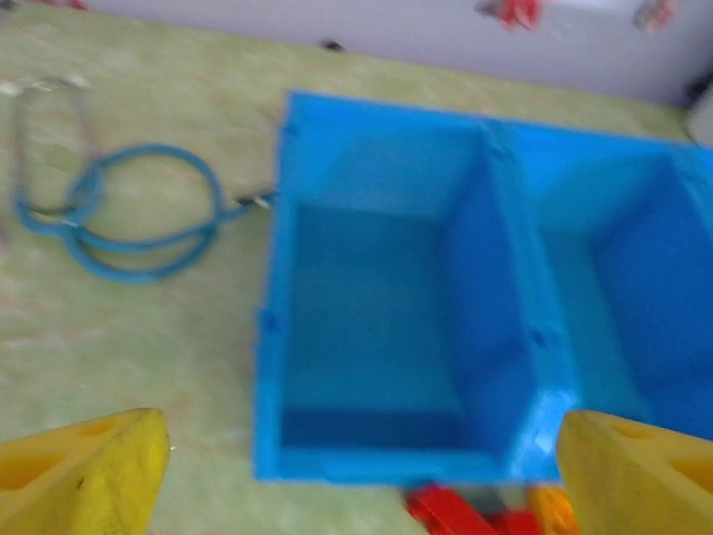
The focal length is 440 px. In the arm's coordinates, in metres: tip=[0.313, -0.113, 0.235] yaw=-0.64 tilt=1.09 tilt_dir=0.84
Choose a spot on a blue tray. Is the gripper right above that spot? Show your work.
Blue tray: at (484, 278)
Where the gripper would land: (300, 496)
Gap right in the picture ≈ 0.106 m
Gap up in the picture ≈ 0.127 m
Picture right, in the arm's axes = (cos(yaw), sin(yaw)) = (cos(-0.64), sin(-0.64)) = (0.802, -0.597)
Picture up, in the arm's axes = (-sin(yaw), cos(yaw)) = (0.597, 0.802)
Move = gap right × picture right + gap up × picture up = 0.106 × (0.802, -0.597) + 0.127 × (0.597, 0.802) = (0.161, 0.039) m
Target = tip + move = (0.313, -0.113) + (0.161, 0.039) = (0.474, -0.074) m
Length of the move = √(0.161² + 0.039²) = 0.166 m
Lined up (within 0.02 m)? 0.166 ≥ 0.02, so no
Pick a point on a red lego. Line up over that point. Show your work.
Red lego: at (443, 513)
Where the gripper would land: (300, 496)
Gap right in the picture ≈ 0.085 m
Gap up in the picture ≈ -0.008 m
Picture right, in the arm's axes = (cos(yaw), sin(yaw)) = (cos(-0.64), sin(-0.64)) = (0.802, -0.597)
Picture up, in the arm's axes = (-sin(yaw), cos(yaw)) = (0.597, 0.802)
Move = gap right × picture right + gap up × picture up = 0.085 × (0.802, -0.597) + (-0.008) × (0.597, 0.802) = (0.063, -0.057) m
Target = tip + move = (0.313, -0.113) + (0.063, -0.057) = (0.376, -0.170) m
Length of the move = √(0.063² + (-0.057)²) = 0.085 m
Lined up before the move (within 0.02 m)? 0.085 ≥ 0.02, so no
